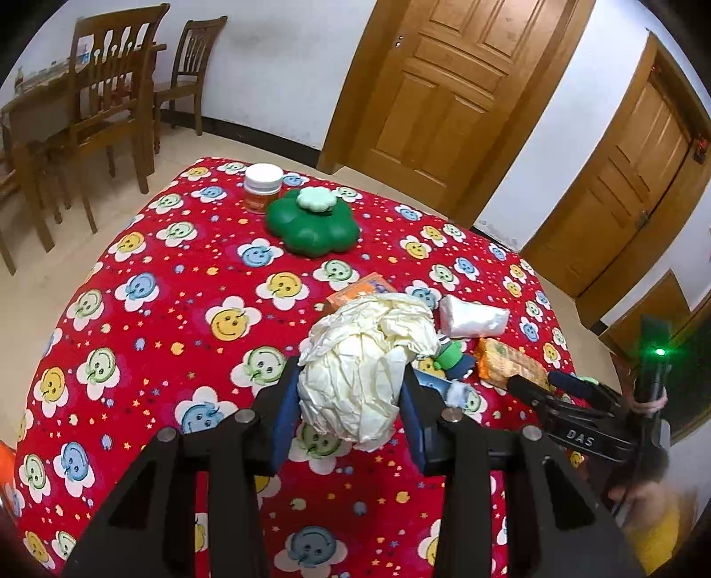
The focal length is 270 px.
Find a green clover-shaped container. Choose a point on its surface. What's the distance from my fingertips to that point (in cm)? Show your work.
Where the fingertips would meet: at (352, 365), depth ~ 13.1 cm
Green clover-shaped container: at (309, 233), depth ~ 24.0 cm
Ahead = object depth - fingertip depth = 24.0 - 13.1 = 10.9 cm
Right of the fingertips ~ -3.8 cm
Down from the fingertips ~ -8.9 cm
Straight-line distance = sqrt(ahead**2 + right**2 + down**2) = sqrt(10.9**2 + (-3.8)**2 + (-8.9)**2) = 14.6 cm
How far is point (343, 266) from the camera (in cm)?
25.4
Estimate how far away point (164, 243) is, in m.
0.203
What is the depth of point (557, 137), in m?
0.915
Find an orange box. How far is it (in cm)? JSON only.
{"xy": [371, 283], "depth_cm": 18.7}
